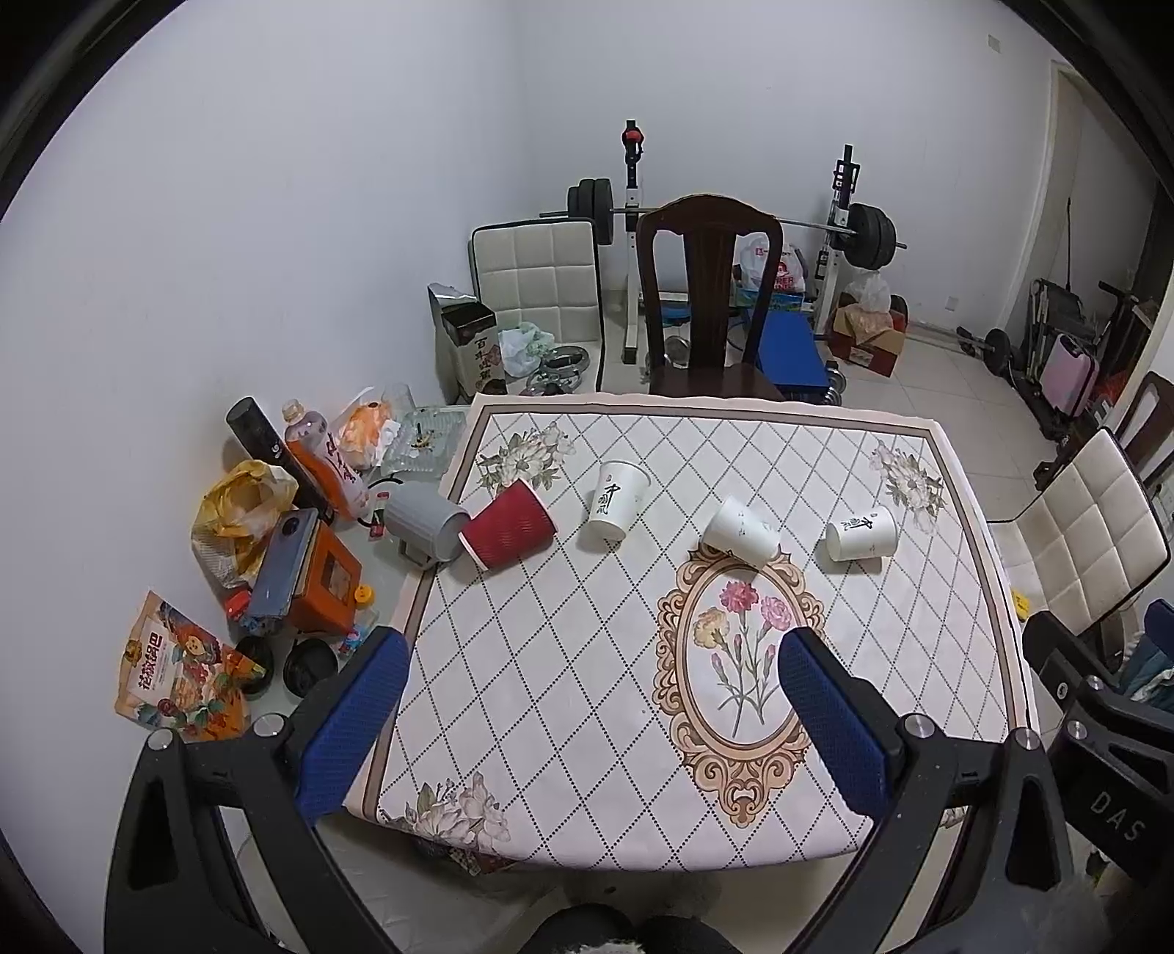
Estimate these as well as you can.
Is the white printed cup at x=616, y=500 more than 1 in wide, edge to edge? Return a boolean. True
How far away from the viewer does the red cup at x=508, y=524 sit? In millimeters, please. I'd estimate 545 mm.
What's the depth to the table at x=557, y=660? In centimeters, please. I'd estimate 49.9 cm.
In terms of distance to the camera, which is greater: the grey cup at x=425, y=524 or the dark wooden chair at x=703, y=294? Probably the dark wooden chair.
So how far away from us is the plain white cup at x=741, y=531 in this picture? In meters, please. Looks like 0.520 m.
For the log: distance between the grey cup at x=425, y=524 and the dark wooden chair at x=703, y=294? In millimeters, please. Around 1023 mm.
